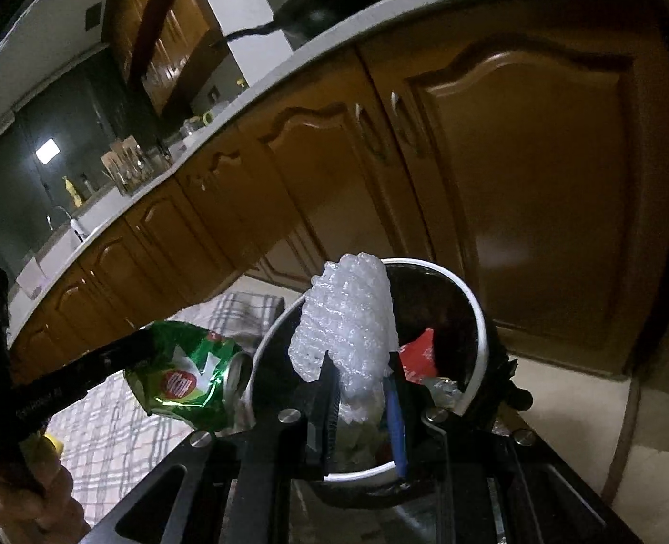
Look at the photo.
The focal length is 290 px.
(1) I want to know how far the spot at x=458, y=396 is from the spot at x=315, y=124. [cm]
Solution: around 53.5 centimetres
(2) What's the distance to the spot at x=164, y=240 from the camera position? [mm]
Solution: around 1393 millimetres
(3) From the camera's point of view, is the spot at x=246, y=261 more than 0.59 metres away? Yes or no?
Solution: yes
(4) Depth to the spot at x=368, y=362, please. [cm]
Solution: around 10.0 centimetres
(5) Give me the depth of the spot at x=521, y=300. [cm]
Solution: around 49.2 centimetres
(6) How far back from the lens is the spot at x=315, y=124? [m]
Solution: around 0.540 metres
